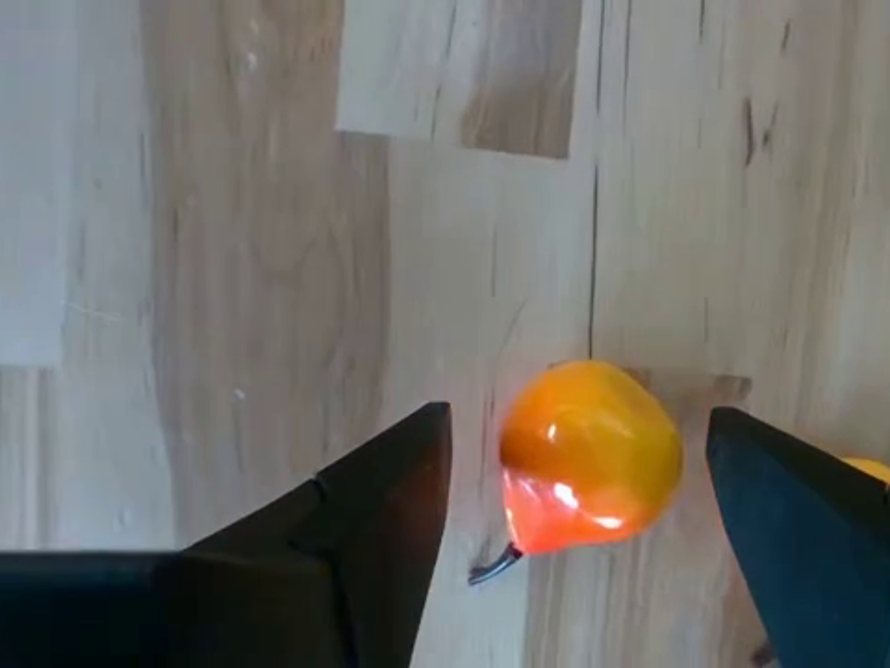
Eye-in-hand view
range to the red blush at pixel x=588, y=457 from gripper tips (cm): 1.6
